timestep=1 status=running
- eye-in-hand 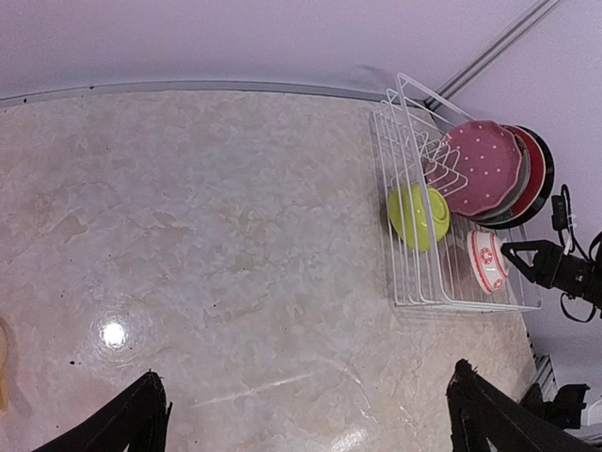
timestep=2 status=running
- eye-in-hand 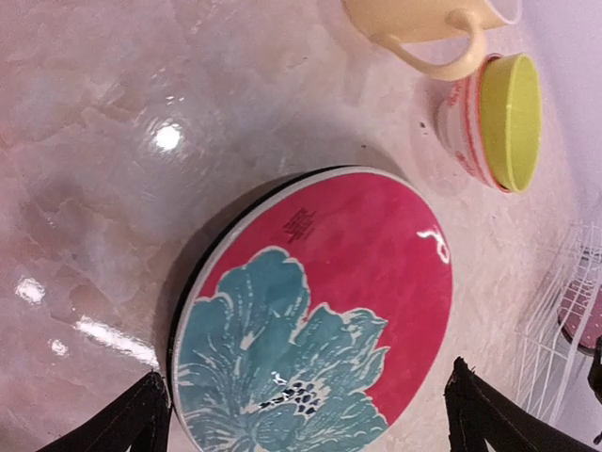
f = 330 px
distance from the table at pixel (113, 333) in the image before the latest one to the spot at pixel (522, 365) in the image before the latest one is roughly 29.8 inches
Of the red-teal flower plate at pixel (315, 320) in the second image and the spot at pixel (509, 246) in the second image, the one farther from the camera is the spot at pixel (509, 246) in the second image.
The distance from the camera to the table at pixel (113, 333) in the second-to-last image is 11.2 inches.
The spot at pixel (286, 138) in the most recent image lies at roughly 7.5 inches from the camera.
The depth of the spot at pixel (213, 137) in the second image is 6.6 inches.
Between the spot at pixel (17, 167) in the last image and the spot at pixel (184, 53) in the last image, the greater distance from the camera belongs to the spot at pixel (184, 53) in the last image.
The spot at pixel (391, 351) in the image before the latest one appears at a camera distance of 17.0 inches.
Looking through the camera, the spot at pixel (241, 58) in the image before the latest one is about 18.8 inches away.
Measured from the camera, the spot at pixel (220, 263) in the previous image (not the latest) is 14.6 inches away.
